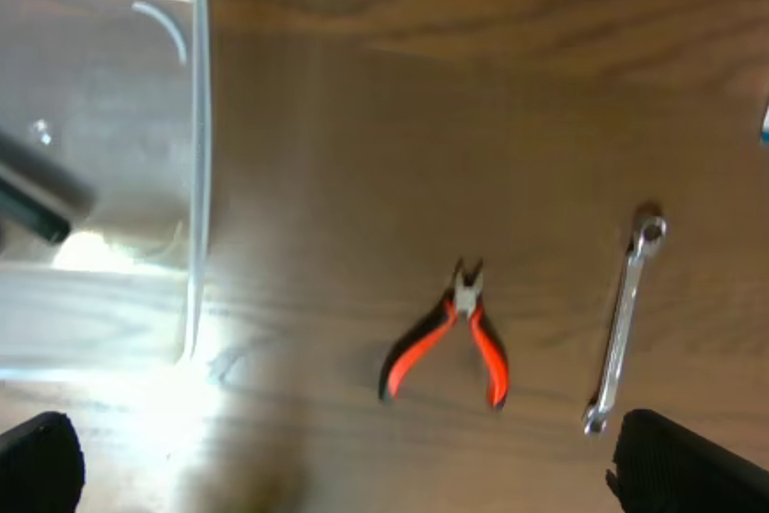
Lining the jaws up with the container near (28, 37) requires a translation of 0.164 metres to the left and 0.049 metres up.
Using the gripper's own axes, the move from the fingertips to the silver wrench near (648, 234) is 0.200 metres to the right, 0.073 metres down and 0.267 metres forward.
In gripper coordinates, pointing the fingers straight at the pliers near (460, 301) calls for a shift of 0.077 metres to the right and 0.109 metres down.
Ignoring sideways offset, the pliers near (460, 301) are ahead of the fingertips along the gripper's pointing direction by 0.244 metres.
